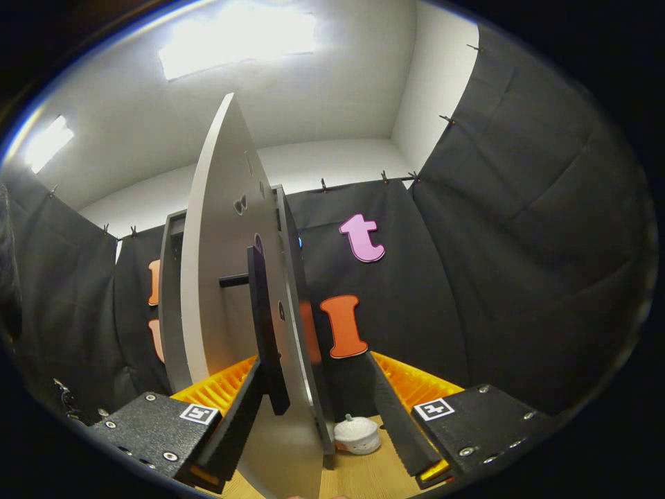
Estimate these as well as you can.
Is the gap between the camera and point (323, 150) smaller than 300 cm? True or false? true
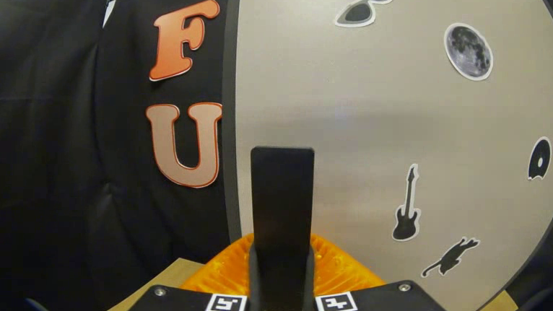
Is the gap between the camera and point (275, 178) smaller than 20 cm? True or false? true
